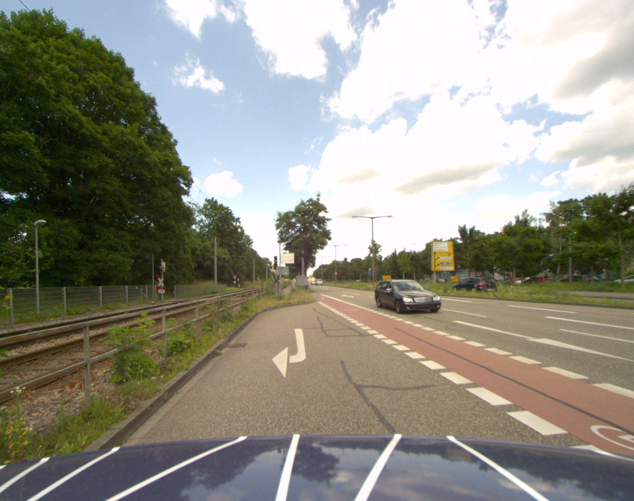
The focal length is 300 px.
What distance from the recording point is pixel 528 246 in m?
34.1

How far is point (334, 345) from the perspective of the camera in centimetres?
754

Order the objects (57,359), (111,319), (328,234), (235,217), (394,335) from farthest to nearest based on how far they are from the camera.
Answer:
(235,217), (328,234), (111,319), (394,335), (57,359)

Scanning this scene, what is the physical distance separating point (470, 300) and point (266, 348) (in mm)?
15950

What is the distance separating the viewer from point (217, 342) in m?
7.17

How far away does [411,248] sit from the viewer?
65.5 m

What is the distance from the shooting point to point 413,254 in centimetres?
6466

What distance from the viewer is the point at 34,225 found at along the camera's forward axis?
45.9 feet

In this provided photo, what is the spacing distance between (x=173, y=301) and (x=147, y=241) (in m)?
5.73

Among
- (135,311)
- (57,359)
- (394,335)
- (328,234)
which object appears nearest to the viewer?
(57,359)

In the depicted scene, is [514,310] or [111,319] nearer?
[111,319]

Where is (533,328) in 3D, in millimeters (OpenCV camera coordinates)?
(6375, 2340, 9151)

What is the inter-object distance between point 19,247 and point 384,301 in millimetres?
18547

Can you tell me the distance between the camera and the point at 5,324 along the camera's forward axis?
9.84 metres

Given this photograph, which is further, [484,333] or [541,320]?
[541,320]

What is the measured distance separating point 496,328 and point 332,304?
425 inches

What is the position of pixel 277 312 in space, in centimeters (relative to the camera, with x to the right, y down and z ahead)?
(-214, 328, 1553)

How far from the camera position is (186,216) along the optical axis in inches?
1067

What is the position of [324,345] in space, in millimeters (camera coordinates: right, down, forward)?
(167, 2442, 7514)

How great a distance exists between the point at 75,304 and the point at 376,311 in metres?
19.3

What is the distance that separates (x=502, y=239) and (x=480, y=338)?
108ft

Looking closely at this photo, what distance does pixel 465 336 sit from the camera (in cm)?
821

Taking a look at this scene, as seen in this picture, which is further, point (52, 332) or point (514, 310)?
point (514, 310)
